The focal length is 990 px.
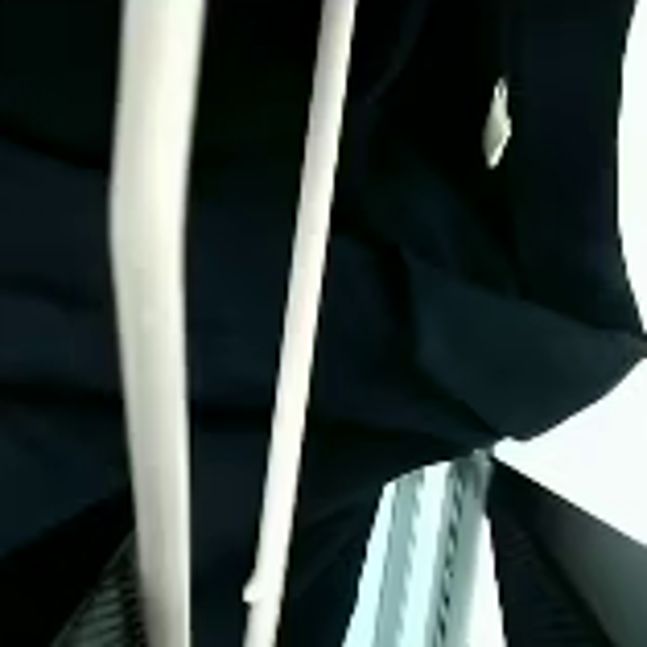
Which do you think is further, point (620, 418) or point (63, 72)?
point (620, 418)

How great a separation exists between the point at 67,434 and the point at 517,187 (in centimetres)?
12.9

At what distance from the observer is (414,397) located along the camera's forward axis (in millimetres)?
246

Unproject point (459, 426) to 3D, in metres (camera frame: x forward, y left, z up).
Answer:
(0.250, -0.034, -0.026)

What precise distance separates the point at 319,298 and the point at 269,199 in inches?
1.04

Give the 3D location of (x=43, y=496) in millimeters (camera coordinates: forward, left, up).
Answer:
(222, 63, -39)

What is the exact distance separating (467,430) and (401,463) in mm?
19

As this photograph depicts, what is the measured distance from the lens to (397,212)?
0.251 meters

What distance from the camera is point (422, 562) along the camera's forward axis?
0.977ft

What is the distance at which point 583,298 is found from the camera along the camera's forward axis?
0.266 meters

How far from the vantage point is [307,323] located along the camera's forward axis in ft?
0.783

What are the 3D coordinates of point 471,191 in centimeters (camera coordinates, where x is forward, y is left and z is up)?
(26.0, -3.9, 3.4)

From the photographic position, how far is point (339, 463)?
0.244 m

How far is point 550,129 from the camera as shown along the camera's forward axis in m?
0.254

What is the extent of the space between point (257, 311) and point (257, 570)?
2.49 inches

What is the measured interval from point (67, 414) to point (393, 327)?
80mm

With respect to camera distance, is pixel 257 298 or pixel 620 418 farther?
pixel 620 418

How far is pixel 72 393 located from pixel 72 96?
2.68 inches

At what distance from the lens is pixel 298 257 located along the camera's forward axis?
0.238 metres

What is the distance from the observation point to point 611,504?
1.054ft

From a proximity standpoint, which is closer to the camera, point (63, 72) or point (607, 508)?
point (63, 72)
